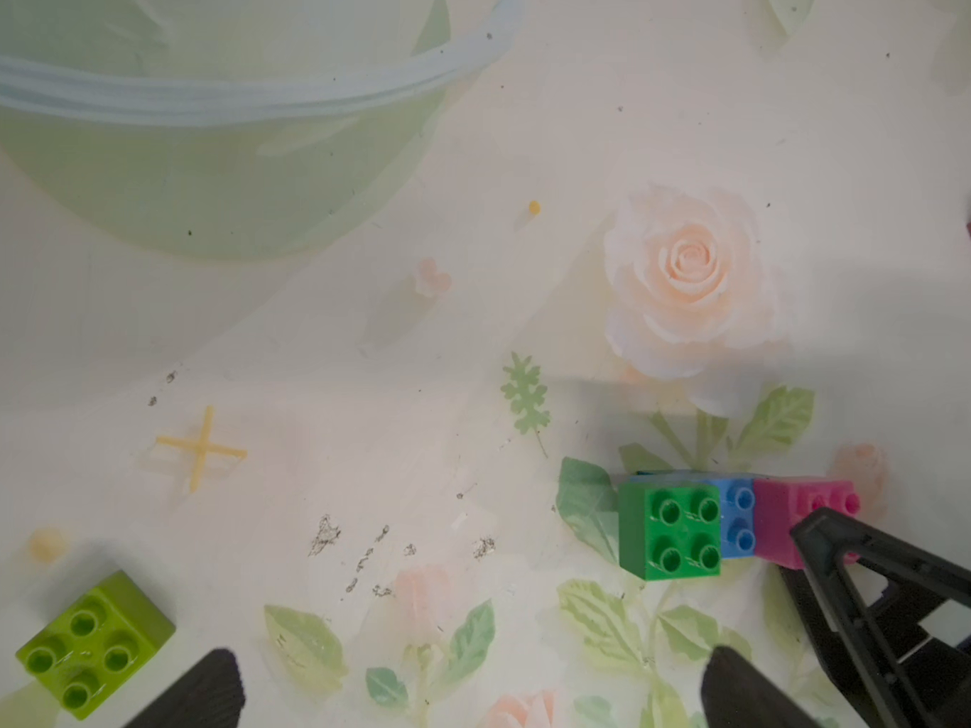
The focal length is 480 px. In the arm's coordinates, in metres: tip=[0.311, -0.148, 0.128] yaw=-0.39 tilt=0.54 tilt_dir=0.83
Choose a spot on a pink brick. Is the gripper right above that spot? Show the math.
Pink brick: pixel (786, 496)
Where the gripper would land: (422, 536)
Offset right in the picture ≈ 0.144 m
Offset up in the picture ≈ 0.019 m
Picture right, in the arm's axes = (cos(yaw), sin(yaw)) = (cos(-0.39), sin(-0.39)) = (0.925, -0.380)
Picture up, in the arm's axes = (-sin(yaw), cos(yaw)) = (0.380, 0.925)
Move = offset right · picture right + offset up · picture up = 0.144 · (0.925, -0.380) + 0.019 · (0.380, 0.925) = (0.140, -0.037) m
Goal = tip + move = (0.311, -0.148) + (0.140, -0.037) = (0.451, -0.185) m
Distance to move = √(0.140² + (-0.037)²) = 0.145 m
Lined up (within 0.02 m)? 0.145 ≥ 0.02, so no
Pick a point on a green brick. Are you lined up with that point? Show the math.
Green brick: pixel (100, 641)
Where the gripper would land: (422, 536)
Offset right in the picture ≈ -0.115 m
Offset up in the picture ≈ -0.025 m
Picture right, in the arm's axes = (cos(yaw), sin(yaw)) = (cos(-0.39), sin(-0.39)) = (0.925, -0.380)
Picture up, in the arm's axes = (-sin(yaw), cos(yaw)) = (0.380, 0.925)
Move = offset right · picture right + offset up · picture up = -0.115 · (0.925, -0.380) + (-0.025) · (0.380, 0.925) = (-0.116, 0.021) m
Goal = tip + move = (0.311, -0.148) + (-0.116, 0.021) = (0.195, -0.127) m
Distance to move = √((-0.116)² + 0.021²) = 0.118 m
Lined up (within 0.02 m)? 0.118 ≥ 0.02, so no
